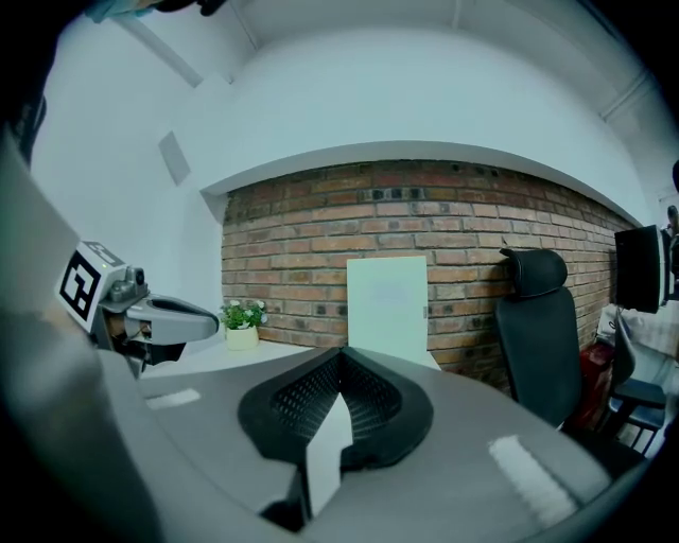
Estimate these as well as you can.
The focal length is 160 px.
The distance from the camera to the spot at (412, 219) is 20 inches.
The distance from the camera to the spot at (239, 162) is 19 inches.
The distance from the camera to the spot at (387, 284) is 18 inches.
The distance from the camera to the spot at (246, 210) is 25 inches.
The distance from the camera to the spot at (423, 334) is 17 inches.
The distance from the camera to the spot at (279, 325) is 23 inches.
